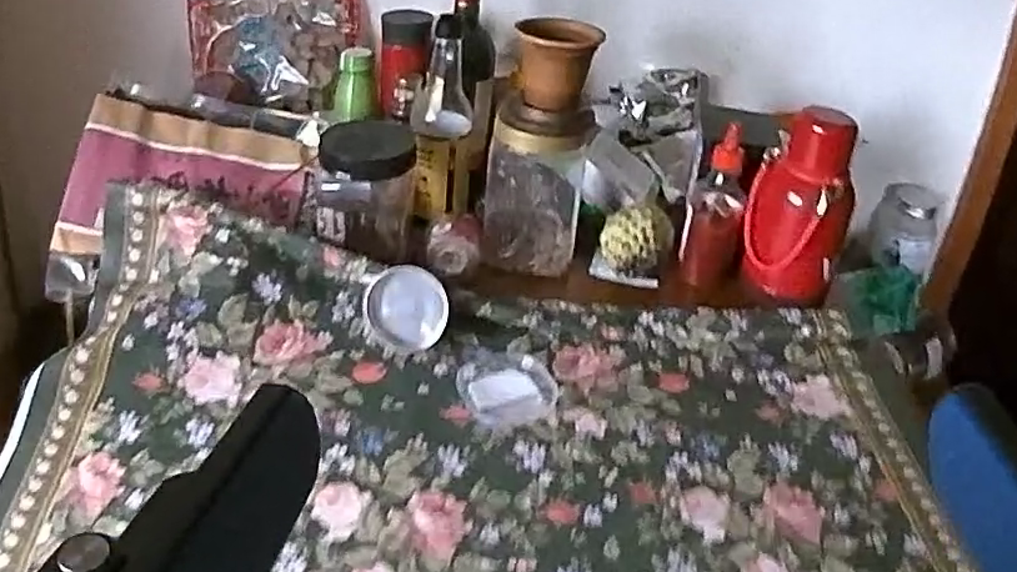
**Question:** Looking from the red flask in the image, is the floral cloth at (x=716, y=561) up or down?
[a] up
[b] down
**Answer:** b

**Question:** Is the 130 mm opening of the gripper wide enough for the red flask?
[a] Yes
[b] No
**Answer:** a

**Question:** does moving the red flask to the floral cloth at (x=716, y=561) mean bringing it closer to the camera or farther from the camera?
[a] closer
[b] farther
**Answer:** a

